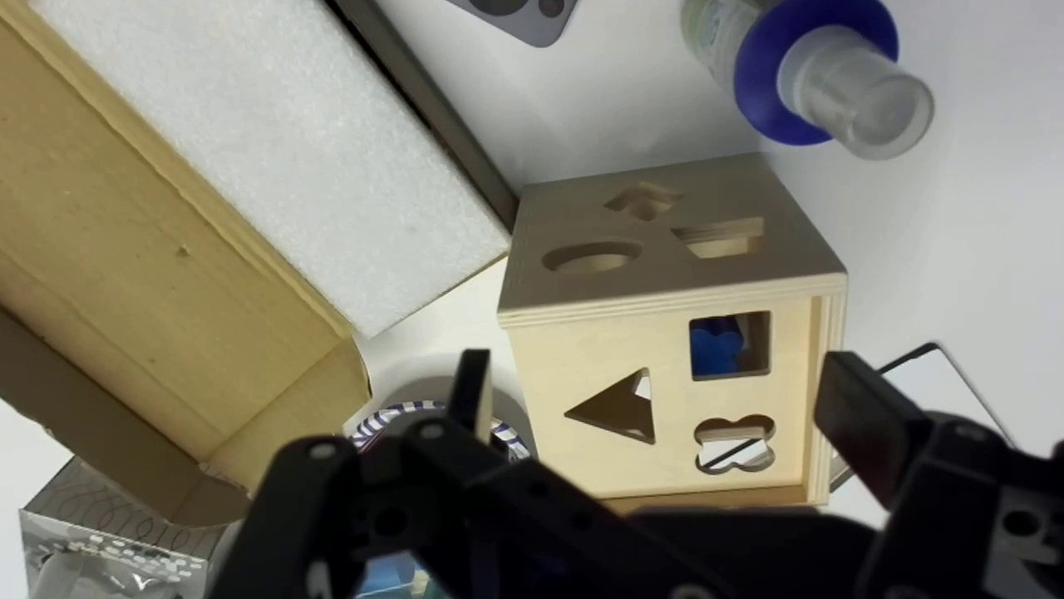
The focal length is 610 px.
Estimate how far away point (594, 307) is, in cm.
25.7
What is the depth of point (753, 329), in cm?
29.4
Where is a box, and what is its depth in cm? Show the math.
Position in the image: (674, 298)
Edges: (509, 339), (841, 326)
Size in pixels = sqrt((841 - 509)**2 + (339 - 326)**2) = 332 px
True size ~ 13.9 cm
Distance from the camera = focal length * true size / size in pixels = 610 * 13.9 / 332 = 25.5 cm
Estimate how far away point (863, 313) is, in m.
0.413
